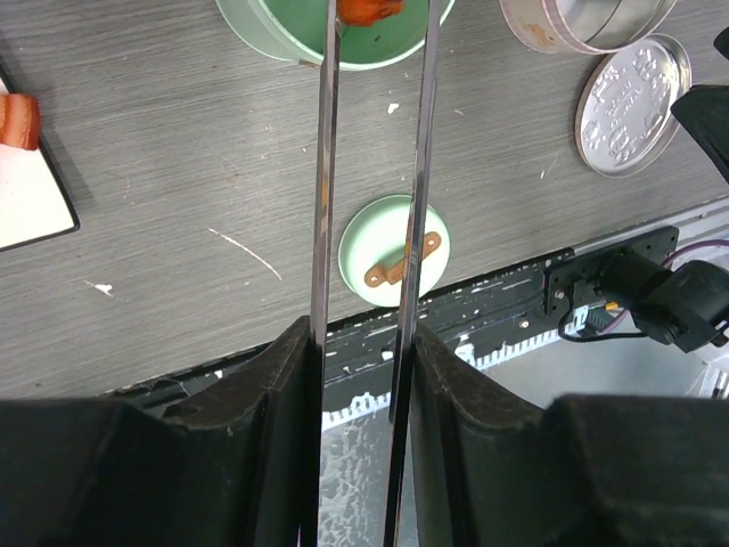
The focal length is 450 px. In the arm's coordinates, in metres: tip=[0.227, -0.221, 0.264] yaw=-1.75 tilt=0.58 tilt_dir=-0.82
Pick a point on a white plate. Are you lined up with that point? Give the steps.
White plate: pixel (37, 211)
Where the gripper would land: (249, 176)
Error right in the image: about -0.147 m
Error up in the image: about -0.010 m
Image right, in the arm's axes = (cos(yaw), sin(yaw)) = (cos(-1.75), sin(-1.75)) = (-0.178, -0.984)
Image up, in the arm's axes = (-sin(yaw), cos(yaw)) = (0.984, -0.178)
Move = error right * image right + error up * image up = -0.147 * (-0.178, -0.984) + (-0.010) * (0.984, -0.178) = (0.016, 0.146) m
Target = tip + move = (0.227, -0.221) + (0.016, 0.146) = (0.243, -0.075) m
Length of the move = sqrt(0.016^2 + 0.146^2) = 0.147 m
Lined up (within 0.02 m)? 0.147 >= 0.02, so no
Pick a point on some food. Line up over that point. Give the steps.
Food: pixel (18, 108)
Where the gripper would land: (249, 176)
Error right in the image: about -0.136 m
Error up in the image: about 0.057 m
Image right, in the arm's axes = (cos(yaw), sin(yaw)) = (cos(-1.75), sin(-1.75)) = (-0.178, -0.984)
Image up, in the arm's axes = (-sin(yaw), cos(yaw)) = (0.984, -0.178)
Move = error right * image right + error up * image up = -0.136 * (-0.178, -0.984) + 0.057 * (0.984, -0.178) = (0.080, 0.124) m
Target = tip + move = (0.227, -0.221) + (0.080, 0.124) = (0.307, -0.097) m
Length of the move = sqrt(0.080^2 + 0.124^2) = 0.148 m
Already lined up (within 0.02 m)? 0.148 >= 0.02, so no
